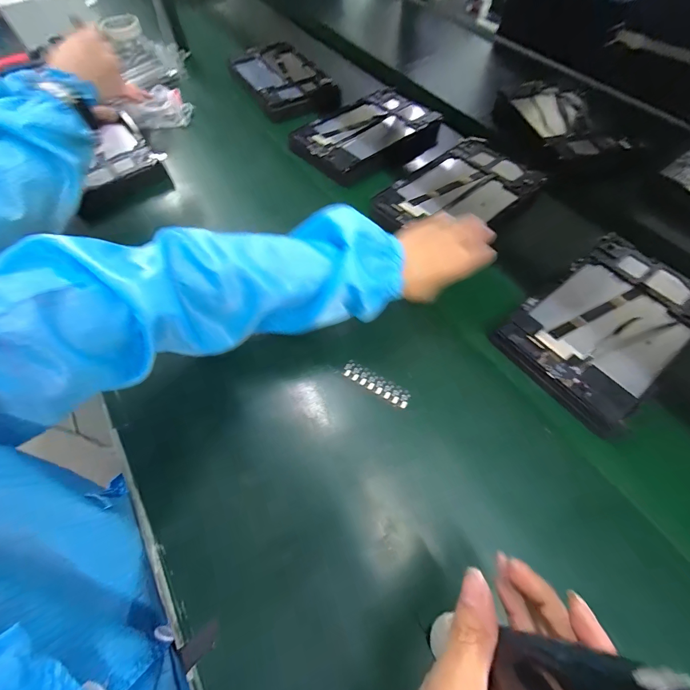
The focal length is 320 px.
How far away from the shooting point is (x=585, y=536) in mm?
293

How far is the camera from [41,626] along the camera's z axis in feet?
0.64

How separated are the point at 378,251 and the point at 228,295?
5.49 inches

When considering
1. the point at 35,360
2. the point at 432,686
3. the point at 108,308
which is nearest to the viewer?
the point at 432,686

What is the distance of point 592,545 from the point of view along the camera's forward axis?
11.26 inches

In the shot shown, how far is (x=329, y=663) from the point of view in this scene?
34.0cm

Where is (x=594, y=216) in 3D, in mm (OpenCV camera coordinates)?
(402, -206, 521)

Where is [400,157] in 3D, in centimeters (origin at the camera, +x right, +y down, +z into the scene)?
(9.5, -32.4, 55.9)

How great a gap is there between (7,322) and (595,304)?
528 mm

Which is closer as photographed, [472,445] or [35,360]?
[35,360]

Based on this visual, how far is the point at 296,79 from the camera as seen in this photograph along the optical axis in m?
0.64

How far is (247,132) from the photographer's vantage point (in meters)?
0.62

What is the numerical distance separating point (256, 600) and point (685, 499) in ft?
1.53

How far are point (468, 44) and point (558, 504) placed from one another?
1246mm

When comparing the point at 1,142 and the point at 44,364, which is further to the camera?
the point at 1,142

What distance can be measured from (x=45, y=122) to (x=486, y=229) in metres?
0.53

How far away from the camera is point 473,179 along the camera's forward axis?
0.50 metres

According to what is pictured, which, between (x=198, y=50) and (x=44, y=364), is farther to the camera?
(x=198, y=50)

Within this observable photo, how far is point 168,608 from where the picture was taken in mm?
273

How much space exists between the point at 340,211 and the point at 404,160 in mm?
363

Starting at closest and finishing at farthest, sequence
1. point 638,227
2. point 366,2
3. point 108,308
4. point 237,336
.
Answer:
point 108,308, point 237,336, point 638,227, point 366,2

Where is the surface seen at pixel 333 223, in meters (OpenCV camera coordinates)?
(-0.010, -0.110, 0.291)

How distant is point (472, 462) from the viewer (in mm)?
379
